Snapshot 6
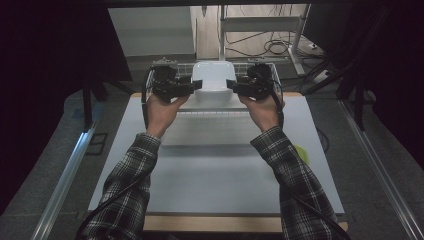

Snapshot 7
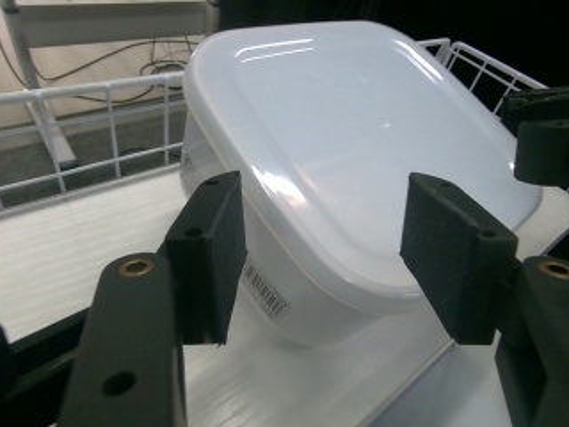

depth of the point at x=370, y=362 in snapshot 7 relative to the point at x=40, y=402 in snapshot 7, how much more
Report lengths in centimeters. 27.8 centimeters.
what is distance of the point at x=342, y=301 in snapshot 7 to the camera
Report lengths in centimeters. 17.9 centimeters.
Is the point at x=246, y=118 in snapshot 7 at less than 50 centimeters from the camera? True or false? True.
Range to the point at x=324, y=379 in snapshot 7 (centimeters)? 33.1 centimeters.
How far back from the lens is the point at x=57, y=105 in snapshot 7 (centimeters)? 165.4 centimeters.
